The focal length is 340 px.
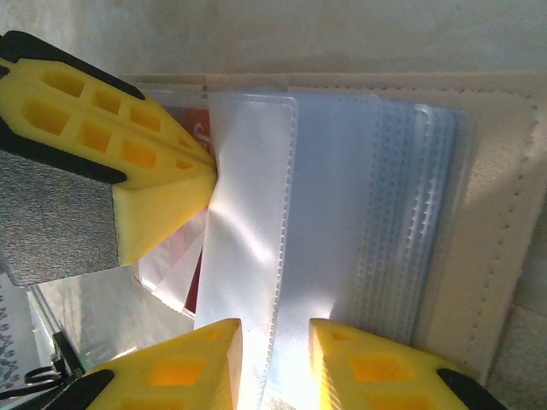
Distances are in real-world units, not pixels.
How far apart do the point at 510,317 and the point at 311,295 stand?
4.6 centimetres

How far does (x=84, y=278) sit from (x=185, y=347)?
0.266m

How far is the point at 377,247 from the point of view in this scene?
0.256ft

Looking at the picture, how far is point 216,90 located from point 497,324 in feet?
0.342

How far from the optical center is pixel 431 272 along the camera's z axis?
0.242ft

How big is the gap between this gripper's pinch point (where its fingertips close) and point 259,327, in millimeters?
17

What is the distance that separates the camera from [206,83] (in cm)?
12.1

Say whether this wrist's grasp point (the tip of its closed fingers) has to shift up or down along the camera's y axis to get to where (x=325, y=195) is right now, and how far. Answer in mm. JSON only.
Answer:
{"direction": "up", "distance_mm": 39}

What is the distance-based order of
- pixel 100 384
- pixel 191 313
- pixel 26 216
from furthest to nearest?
1. pixel 191 313
2. pixel 26 216
3. pixel 100 384

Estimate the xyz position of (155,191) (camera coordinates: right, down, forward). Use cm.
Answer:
(-3.2, -0.5, 9.1)

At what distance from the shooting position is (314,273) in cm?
9.1

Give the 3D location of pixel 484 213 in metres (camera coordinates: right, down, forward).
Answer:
(0.041, 0.001, 0.065)

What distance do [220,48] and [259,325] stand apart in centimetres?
9.2

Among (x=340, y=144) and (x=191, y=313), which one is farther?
(x=191, y=313)

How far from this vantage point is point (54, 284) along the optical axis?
1.293 ft

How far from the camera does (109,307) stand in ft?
0.835

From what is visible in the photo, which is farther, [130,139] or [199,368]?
[130,139]

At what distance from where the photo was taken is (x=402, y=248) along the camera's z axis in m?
0.074

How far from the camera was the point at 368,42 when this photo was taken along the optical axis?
0.249ft

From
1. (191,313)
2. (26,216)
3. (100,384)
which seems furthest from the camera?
(191,313)

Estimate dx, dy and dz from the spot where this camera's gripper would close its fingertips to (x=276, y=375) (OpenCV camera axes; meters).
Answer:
(0.000, 0.021, 0.019)

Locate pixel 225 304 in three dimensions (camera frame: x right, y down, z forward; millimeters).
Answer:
(-17, 34, 119)

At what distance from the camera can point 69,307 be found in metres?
0.357

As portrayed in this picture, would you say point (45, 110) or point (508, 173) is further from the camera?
point (45, 110)

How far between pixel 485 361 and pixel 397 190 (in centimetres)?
4.0

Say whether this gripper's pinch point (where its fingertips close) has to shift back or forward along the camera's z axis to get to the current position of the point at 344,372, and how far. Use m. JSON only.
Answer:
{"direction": "back", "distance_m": 0.030}

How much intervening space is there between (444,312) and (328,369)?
1.14 inches
